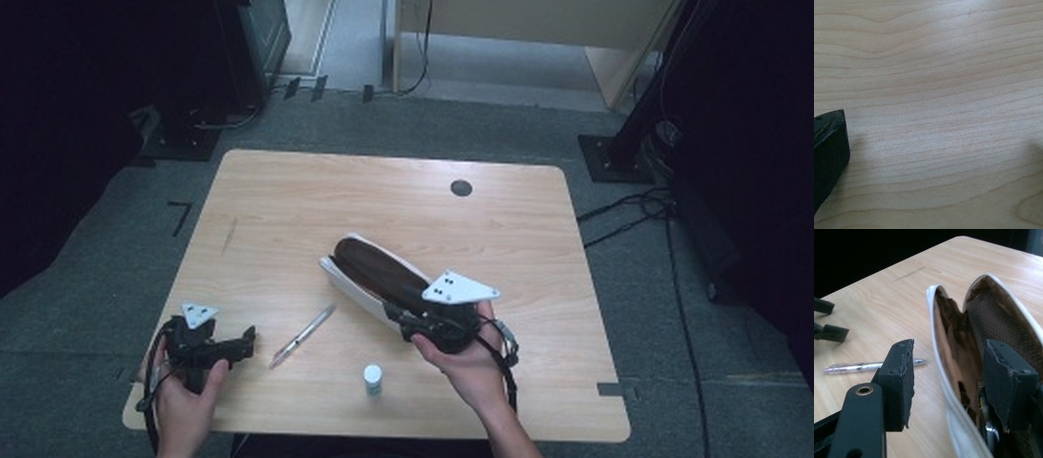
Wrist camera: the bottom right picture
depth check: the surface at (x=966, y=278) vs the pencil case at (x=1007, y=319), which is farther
surface at (x=966, y=278)

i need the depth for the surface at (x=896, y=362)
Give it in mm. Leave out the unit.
80

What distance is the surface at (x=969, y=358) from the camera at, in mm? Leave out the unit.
276

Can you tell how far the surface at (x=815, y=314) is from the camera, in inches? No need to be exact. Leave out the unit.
16

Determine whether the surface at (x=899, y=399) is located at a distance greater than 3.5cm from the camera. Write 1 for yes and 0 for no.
1

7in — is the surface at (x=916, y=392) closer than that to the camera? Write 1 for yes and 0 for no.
0

